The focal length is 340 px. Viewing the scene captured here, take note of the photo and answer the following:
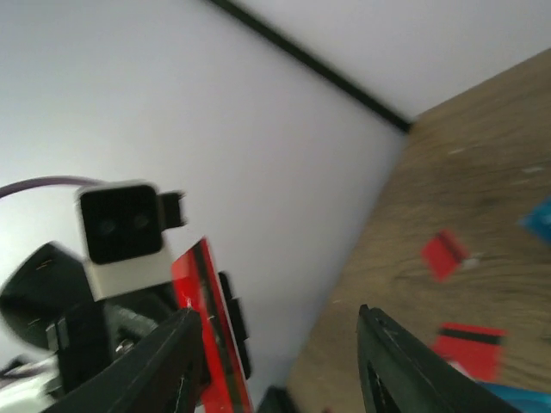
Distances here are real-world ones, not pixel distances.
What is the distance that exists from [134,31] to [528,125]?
77.5 centimetres

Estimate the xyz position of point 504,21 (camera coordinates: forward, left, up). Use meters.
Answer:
(0.532, -0.369, 0.297)

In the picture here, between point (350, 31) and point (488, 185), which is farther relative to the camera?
point (350, 31)

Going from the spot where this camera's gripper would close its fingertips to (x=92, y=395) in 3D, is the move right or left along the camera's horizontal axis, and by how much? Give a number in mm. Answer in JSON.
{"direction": "left", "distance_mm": 31}

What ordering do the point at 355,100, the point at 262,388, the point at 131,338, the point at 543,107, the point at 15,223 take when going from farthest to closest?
the point at 355,100
the point at 262,388
the point at 15,223
the point at 543,107
the point at 131,338

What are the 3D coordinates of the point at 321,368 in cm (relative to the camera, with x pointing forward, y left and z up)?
(61.0, -8.7, -29.6)

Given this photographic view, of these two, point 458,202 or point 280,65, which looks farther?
point 280,65

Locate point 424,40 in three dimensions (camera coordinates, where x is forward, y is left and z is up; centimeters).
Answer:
(64.3, -29.0, 32.0)

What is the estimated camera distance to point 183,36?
2.525 ft

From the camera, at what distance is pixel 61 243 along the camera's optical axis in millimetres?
696

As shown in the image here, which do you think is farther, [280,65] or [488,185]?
[280,65]

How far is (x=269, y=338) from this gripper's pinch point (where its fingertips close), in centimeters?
74.0

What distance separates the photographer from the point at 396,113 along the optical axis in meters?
0.86

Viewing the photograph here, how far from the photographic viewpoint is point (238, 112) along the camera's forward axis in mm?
792

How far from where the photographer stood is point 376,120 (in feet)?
2.83

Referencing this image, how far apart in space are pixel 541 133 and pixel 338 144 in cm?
45.2

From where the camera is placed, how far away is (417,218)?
1.921 feet

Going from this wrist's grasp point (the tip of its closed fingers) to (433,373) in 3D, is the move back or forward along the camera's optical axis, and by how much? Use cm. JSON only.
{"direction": "back", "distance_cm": 3.6}

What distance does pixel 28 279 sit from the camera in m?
0.22

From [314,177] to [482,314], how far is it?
1.669ft

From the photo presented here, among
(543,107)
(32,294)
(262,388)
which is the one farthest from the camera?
(262,388)

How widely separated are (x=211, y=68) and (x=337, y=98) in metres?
0.32

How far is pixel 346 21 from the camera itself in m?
0.69

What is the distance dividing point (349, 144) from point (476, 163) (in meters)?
0.36

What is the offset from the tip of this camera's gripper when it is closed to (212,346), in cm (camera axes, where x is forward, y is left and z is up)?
(1.5, 2.2, -1.2)

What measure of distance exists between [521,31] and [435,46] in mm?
140

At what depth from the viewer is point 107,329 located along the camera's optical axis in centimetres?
17.3
